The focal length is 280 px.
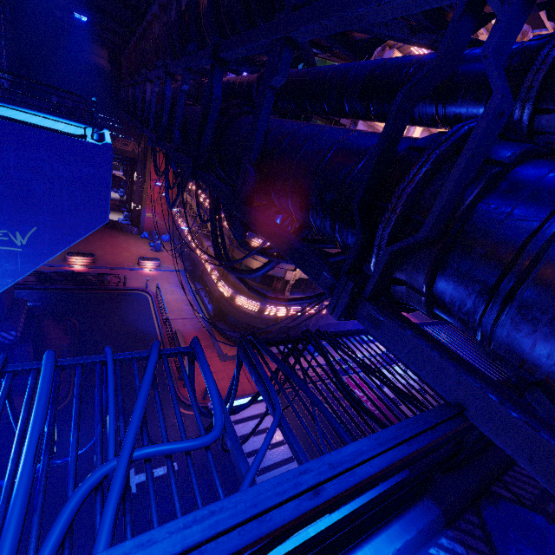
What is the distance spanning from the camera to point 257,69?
653cm

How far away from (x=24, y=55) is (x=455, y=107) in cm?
4022

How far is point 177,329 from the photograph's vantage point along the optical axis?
21.4 metres

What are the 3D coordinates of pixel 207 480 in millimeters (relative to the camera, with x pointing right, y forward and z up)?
(-3457, 13742, -10070)

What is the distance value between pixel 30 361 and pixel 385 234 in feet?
61.1

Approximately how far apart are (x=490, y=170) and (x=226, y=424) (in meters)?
2.99

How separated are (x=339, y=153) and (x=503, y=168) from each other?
1502 millimetres

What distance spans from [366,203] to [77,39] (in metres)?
39.3

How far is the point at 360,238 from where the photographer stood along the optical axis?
2.19m

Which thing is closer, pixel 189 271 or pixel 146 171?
pixel 189 271

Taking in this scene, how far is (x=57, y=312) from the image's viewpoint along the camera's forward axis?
19078 millimetres

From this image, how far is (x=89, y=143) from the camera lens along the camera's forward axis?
9195 mm

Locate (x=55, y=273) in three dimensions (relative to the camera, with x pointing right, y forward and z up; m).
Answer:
(-18.59, 23.19, 0.33)

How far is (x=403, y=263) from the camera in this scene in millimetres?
2129

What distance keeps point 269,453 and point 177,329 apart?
35.8 ft

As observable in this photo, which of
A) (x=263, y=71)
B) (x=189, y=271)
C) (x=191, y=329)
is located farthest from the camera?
(x=189, y=271)

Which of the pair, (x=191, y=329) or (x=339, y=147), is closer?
(x=339, y=147)

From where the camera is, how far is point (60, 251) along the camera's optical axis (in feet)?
33.8

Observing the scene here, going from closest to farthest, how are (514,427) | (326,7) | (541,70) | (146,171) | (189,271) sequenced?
(514,427)
(541,70)
(326,7)
(189,271)
(146,171)

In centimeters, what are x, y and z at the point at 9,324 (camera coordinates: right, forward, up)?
(-1303, 1348, -230)

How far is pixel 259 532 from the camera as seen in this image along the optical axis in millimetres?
786

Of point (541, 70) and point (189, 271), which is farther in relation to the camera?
point (189, 271)

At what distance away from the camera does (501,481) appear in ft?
9.64
